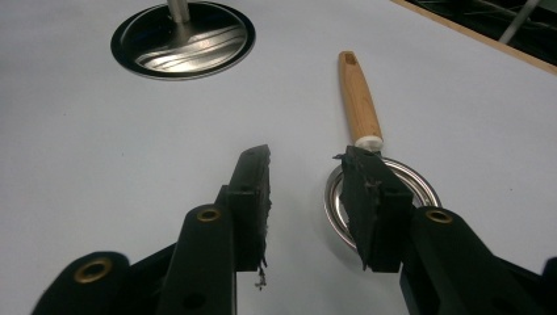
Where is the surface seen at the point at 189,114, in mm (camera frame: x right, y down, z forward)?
(-73, -35, 236)

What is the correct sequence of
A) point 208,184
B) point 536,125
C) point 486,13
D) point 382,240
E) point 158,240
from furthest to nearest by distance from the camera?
1. point 486,13
2. point 536,125
3. point 208,184
4. point 158,240
5. point 382,240

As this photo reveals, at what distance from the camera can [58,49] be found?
28.2 cm

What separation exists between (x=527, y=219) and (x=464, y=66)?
0.17m

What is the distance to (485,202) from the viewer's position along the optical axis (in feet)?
0.65

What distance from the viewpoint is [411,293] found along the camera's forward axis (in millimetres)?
66

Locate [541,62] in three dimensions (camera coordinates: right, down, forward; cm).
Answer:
(29.4, -10.6, 31.7)

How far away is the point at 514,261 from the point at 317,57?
228mm

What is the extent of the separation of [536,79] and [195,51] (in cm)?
33.7

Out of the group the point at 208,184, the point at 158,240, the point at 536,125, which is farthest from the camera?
the point at 536,125

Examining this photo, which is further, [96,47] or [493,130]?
[96,47]

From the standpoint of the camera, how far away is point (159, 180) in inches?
7.80

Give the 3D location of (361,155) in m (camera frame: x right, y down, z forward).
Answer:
(0.028, -0.001, 0.095)

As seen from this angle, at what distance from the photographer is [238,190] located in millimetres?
76

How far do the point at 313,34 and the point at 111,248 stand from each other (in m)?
0.28

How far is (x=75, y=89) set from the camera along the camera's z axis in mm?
248

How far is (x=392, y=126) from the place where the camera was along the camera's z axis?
0.24 metres

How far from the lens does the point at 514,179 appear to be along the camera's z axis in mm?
209

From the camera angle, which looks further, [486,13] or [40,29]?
[486,13]

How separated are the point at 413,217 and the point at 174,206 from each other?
15.5 centimetres

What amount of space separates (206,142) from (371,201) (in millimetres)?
165

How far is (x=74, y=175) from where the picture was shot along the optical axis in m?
0.20

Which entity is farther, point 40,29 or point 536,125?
point 40,29
